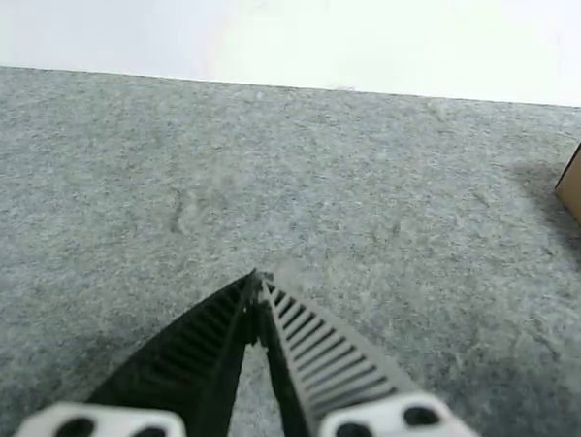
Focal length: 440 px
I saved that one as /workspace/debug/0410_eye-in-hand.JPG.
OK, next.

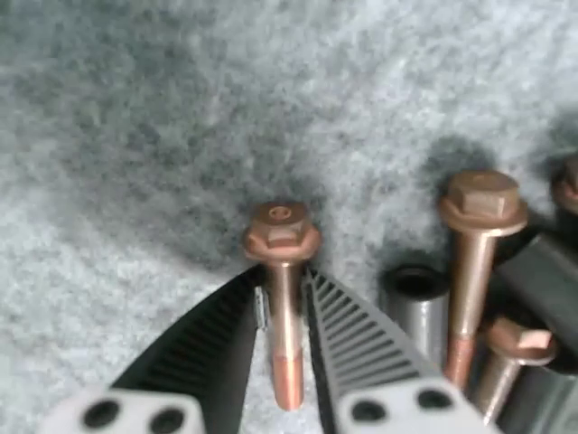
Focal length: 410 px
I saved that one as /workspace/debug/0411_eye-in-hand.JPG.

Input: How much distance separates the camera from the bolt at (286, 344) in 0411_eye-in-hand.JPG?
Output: Roughly 0.122 m from the viewpoint.
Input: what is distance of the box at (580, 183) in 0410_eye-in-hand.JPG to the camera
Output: About 0.315 m.
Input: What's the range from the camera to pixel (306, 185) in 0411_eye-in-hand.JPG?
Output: The depth is 0.107 m.
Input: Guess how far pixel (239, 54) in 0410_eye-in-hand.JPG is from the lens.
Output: Depth: 0.436 m.
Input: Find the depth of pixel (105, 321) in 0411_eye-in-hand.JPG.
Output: Roughly 0.125 m from the viewpoint.
